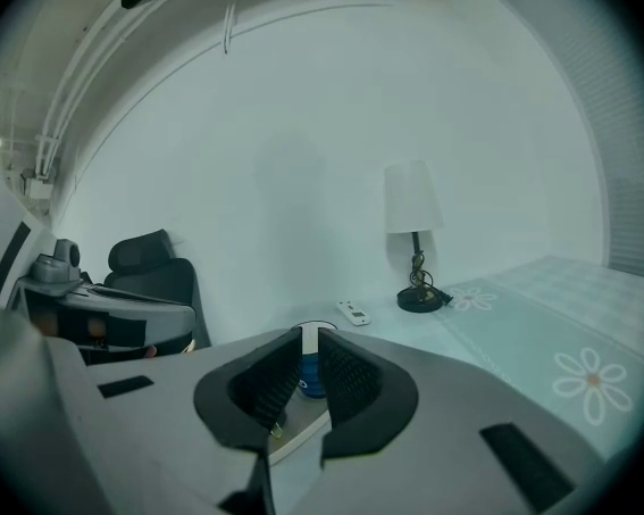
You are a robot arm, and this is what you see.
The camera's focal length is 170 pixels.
the cup at x=311, y=379 camera depth - 18.7 cm
nearest pick (point x=177, y=251, point x=332, y=175) - point x=332, y=175
direct distance point x=317, y=241–the cup at x=311, y=379 - 40.3 cm
point x=277, y=212 observed depth - 53.8 cm
